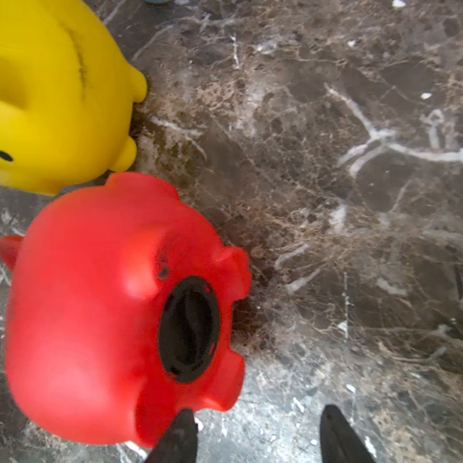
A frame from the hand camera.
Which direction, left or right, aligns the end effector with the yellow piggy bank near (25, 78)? Left
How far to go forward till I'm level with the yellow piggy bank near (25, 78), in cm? 10.8 cm
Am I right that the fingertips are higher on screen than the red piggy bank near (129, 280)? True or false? False
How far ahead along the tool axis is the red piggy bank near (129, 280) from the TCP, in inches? 1.1 in
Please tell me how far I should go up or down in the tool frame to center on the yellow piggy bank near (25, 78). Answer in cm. Up by 9.8 cm
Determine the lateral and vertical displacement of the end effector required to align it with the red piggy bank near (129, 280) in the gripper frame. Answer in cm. Left by 4.6 cm, up by 3.5 cm
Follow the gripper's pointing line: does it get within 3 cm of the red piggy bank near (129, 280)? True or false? False
